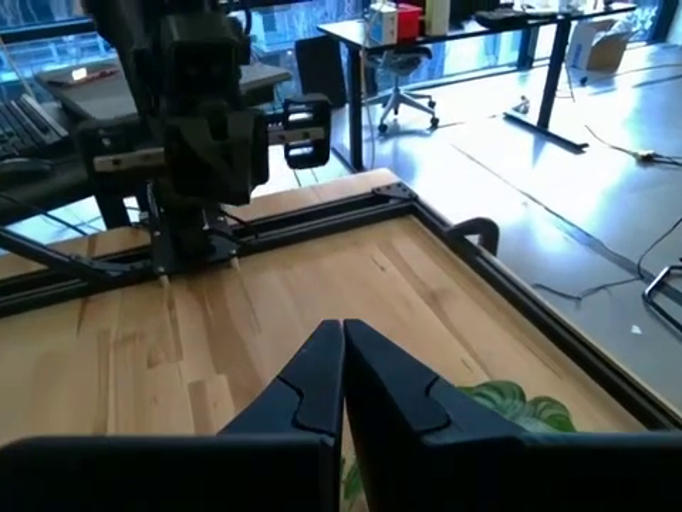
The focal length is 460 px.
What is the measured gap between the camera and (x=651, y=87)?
151.20 inches

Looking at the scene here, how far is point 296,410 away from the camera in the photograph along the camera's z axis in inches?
2.49

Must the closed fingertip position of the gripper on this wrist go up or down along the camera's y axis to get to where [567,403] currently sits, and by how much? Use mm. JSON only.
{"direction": "down", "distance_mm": 129}

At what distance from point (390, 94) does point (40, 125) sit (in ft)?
9.727

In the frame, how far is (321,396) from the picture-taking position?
6.8 centimetres

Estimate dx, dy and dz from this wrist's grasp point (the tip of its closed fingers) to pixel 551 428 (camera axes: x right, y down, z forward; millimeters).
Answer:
(132, 92, 194)

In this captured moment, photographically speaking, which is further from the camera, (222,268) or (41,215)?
(41,215)

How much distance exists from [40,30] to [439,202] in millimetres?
2785

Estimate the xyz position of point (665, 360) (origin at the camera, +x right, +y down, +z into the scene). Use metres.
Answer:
(1.076, 0.348, 1.608)

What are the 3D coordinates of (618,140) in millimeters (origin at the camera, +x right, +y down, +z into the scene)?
(1759, -737, 3057)

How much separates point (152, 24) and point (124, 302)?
0.416m

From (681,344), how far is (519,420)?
1731 mm

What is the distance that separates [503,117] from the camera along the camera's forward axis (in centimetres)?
356.2

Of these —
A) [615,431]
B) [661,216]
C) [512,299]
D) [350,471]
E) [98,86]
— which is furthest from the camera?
[661,216]

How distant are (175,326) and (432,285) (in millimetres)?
348

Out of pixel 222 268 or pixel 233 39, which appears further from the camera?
pixel 222 268

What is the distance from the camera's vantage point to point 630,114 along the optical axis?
3.399 m

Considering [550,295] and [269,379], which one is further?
[550,295]

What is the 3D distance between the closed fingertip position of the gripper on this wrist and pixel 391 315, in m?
0.490

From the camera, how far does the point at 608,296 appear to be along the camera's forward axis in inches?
74.17

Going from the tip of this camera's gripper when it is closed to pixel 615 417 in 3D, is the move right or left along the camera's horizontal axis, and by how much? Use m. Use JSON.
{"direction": "right", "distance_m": 0.262}

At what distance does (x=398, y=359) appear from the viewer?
0.083 meters

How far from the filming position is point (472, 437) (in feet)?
0.188

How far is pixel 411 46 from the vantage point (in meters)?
2.269

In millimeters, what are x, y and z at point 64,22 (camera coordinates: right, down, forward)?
(-1832, -1550, 2888)

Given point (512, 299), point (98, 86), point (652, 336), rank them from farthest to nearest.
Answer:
point (652, 336), point (98, 86), point (512, 299)

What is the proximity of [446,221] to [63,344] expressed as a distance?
0.576 metres
